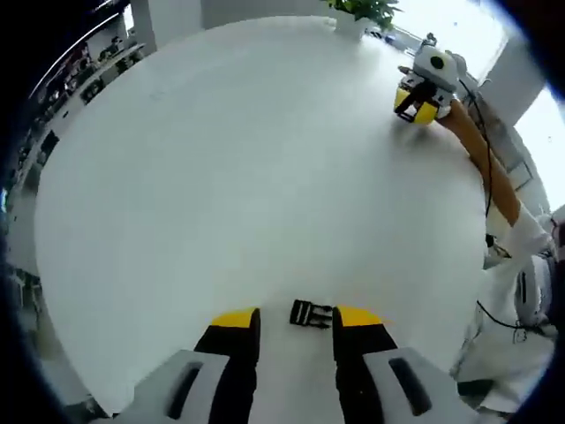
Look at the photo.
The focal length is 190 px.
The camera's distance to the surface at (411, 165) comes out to 18.4 cm.
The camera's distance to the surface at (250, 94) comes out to 19.8 cm.
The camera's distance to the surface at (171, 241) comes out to 13.0 cm.
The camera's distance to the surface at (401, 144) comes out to 19.4 cm.
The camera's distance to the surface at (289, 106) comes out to 19.4 cm.
